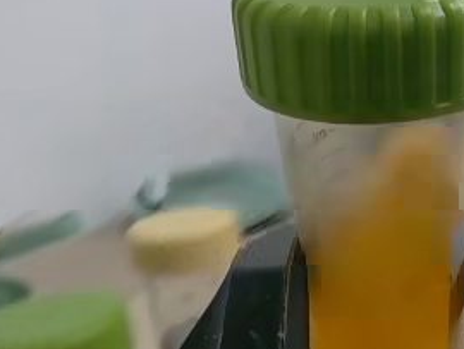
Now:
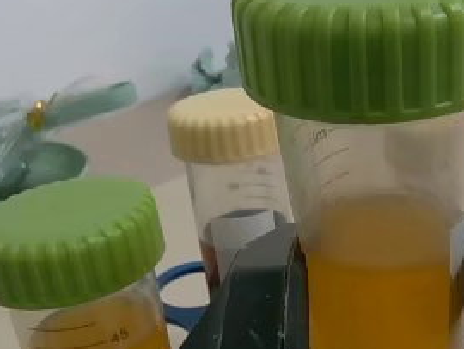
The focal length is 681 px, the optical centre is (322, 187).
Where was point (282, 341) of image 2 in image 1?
on the gripper
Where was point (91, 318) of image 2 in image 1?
out of view
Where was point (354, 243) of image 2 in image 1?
moved
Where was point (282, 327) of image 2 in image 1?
on the gripper
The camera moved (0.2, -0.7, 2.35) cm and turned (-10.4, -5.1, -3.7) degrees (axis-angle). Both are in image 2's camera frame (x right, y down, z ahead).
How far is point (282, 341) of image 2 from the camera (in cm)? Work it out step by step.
Match in image 1: it moves with the camera, so can't triangulate
Estimated depth ≈ 7.1 cm
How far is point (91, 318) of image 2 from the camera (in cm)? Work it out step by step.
Match in image 1: out of view, so can't triangulate
Estimated depth ≈ 12.7 cm
